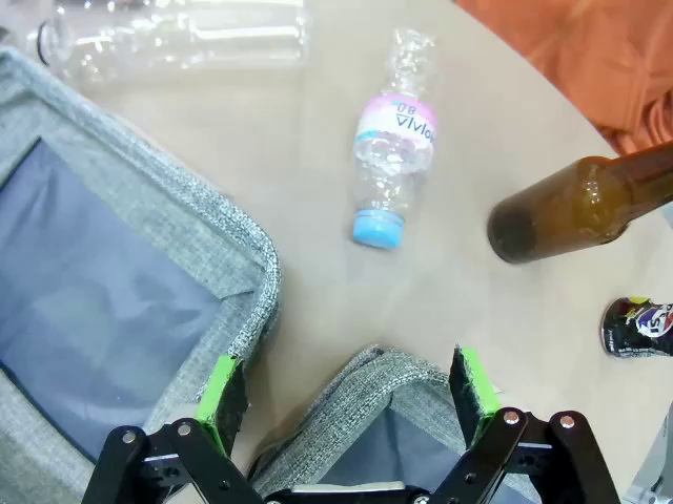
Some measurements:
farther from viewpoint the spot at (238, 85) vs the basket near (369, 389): The spot at (238, 85)
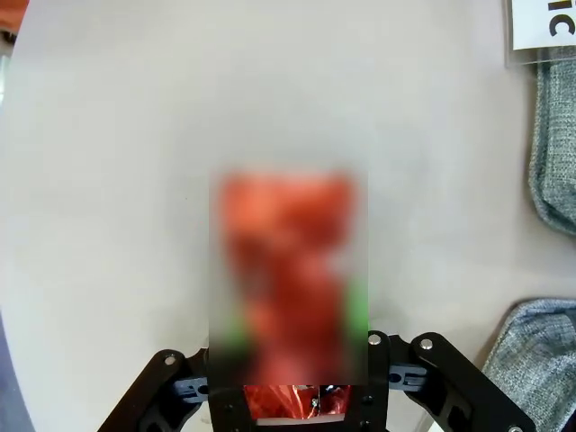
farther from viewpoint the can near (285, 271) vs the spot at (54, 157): The spot at (54, 157)
